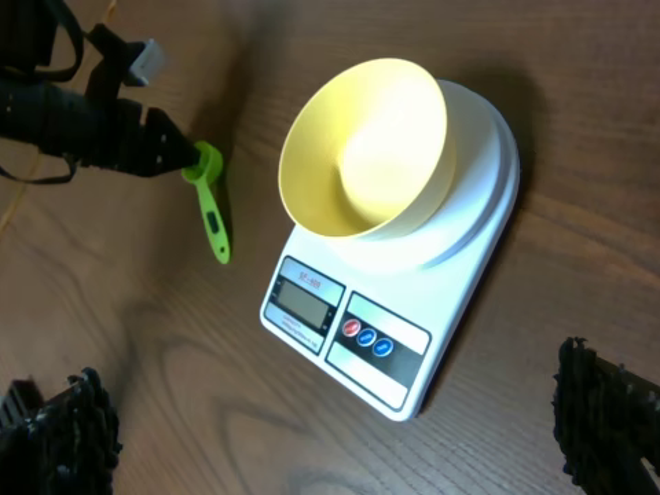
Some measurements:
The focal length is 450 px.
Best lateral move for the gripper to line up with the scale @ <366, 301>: right.
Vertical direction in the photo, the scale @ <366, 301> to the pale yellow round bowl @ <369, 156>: up.
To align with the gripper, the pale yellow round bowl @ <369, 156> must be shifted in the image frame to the left.
